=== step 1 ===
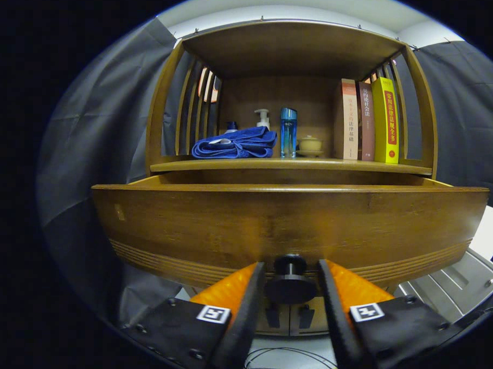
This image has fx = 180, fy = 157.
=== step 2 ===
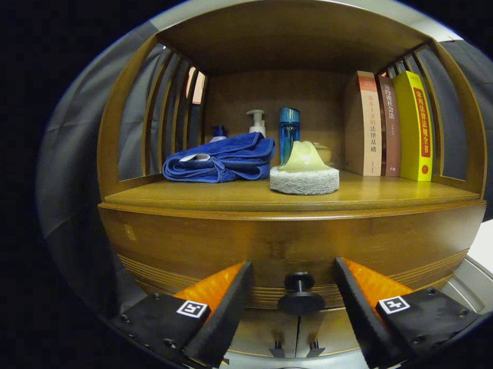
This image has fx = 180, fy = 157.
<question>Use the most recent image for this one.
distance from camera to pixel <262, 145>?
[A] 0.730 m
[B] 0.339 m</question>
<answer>[B] 0.339 m</answer>
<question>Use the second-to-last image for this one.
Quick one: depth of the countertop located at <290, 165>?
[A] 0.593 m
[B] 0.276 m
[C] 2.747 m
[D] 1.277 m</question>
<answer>[B] 0.276 m</answer>
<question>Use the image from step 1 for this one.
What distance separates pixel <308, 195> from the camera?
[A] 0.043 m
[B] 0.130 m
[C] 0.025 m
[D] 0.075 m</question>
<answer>[B] 0.130 m</answer>
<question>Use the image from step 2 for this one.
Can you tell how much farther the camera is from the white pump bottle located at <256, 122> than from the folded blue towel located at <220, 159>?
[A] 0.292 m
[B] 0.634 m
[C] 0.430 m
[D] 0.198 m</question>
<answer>[D] 0.198 m</answer>
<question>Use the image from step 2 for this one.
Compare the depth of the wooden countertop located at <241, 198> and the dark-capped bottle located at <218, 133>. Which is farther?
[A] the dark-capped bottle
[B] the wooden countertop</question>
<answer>[A] the dark-capped bottle</answer>
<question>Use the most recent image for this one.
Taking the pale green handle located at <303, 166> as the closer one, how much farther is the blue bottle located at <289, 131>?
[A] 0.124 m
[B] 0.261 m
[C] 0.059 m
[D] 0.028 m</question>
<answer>[B] 0.261 m</answer>
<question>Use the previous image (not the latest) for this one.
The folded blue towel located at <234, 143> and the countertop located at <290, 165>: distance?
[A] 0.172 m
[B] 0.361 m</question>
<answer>[A] 0.172 m</answer>
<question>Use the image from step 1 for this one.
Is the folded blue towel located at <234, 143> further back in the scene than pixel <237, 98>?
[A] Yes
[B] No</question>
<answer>[B] No</answer>
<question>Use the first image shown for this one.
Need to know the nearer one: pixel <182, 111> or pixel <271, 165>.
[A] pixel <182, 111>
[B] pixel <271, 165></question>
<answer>[B] pixel <271, 165></answer>
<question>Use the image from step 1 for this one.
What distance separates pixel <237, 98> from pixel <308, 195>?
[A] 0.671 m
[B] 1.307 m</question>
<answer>[A] 0.671 m</answer>
